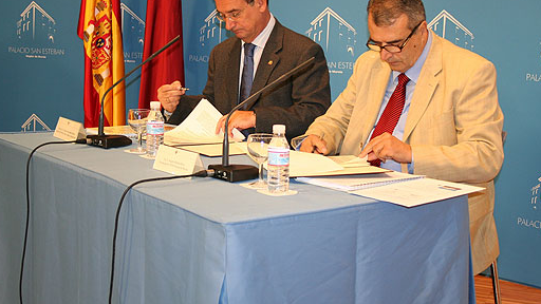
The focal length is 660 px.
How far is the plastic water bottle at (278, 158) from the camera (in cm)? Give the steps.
Endpoints: (279, 124), (277, 193)
True span ≈ 17.2 cm
Apparent span = √((279 - 277)² + (193 - 124)²) = 69 px
Depth = focal length × true span / apparent span = 660 × 17.2 / 69 = 164.5 cm
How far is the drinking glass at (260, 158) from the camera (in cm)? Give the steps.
Endpoints: (262, 133), (255, 187)
True span ≈ 14.4 cm
Apparent span = √((262 - 255)² + (187 - 133)²) = 54 px
Depth = focal length × true span / apparent span = 660 × 14.4 / 54 = 176.0 cm
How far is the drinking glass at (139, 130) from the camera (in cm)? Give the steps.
Endpoints: (139, 108), (134, 152)
True span ≈ 15.8 cm
Apparent span = √((139 - 134)² + (152 - 108)²) = 44 px
Depth = focal length × true span / apparent span = 660 × 15.8 / 44 = 237.0 cm
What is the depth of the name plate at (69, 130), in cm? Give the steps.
Endpoints: (55, 126), (86, 136)
True span ≈ 12.1 cm
Apparent span = √((86 - 55)² + (136 - 126)²) = 33 px
Depth = focal length × true span / apparent span = 660 × 12.1 / 33 = 242.0 cm
